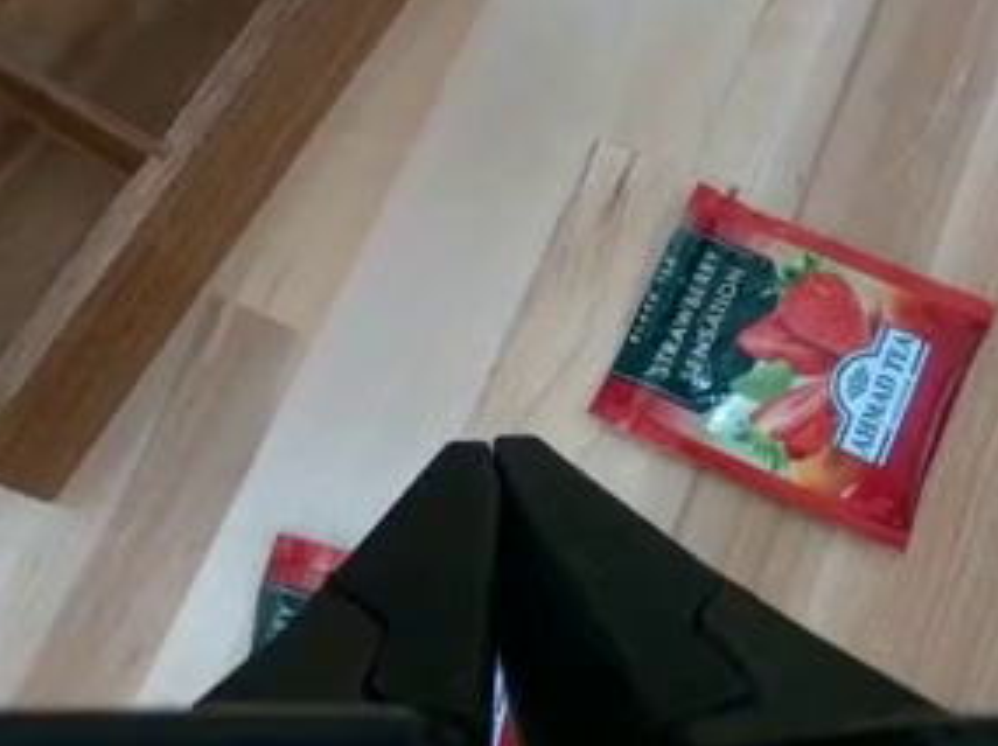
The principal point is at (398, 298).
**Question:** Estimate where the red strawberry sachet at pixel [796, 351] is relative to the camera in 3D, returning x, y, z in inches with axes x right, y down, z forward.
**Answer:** [3.7, 0.5, 10.6]

